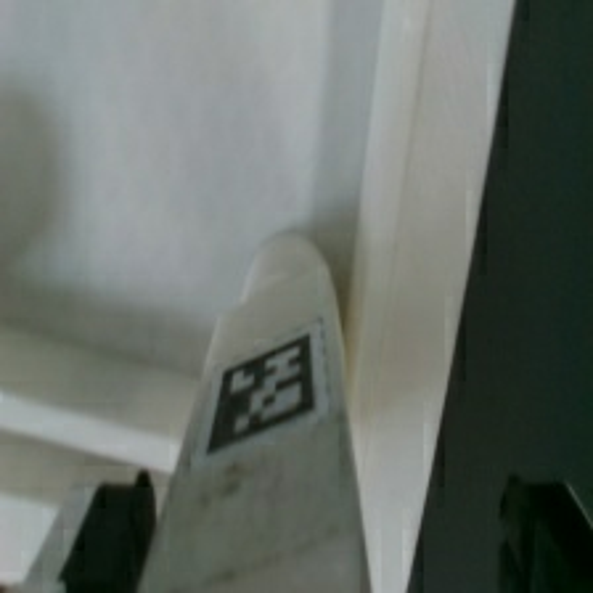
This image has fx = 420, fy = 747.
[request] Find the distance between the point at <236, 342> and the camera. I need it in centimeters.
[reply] Around 10.2 cm.
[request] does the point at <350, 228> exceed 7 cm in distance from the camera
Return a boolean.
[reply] True
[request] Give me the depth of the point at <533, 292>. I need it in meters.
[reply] Around 0.146 m.
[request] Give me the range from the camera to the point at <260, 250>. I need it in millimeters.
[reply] Around 137 mm.
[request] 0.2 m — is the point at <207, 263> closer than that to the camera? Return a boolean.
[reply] True
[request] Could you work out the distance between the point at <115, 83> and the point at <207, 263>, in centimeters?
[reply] Around 4.1 cm.
